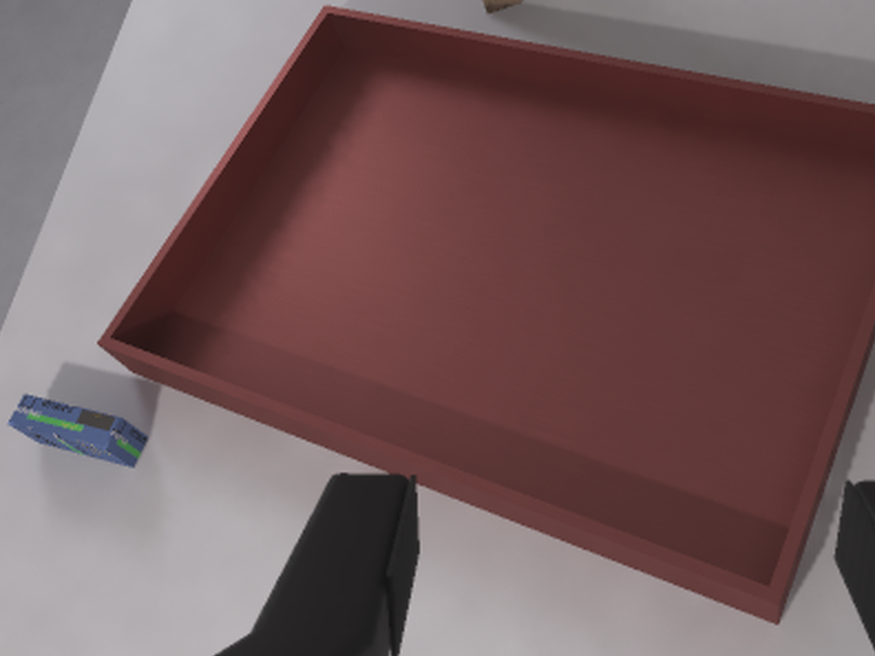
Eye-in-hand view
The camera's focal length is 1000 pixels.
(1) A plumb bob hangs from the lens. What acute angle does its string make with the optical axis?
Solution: 34°
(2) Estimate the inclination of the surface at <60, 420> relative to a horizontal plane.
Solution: 0°
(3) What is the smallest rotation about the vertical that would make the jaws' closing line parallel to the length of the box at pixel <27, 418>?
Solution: 17°
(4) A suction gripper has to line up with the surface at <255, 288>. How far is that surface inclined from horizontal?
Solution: 0°
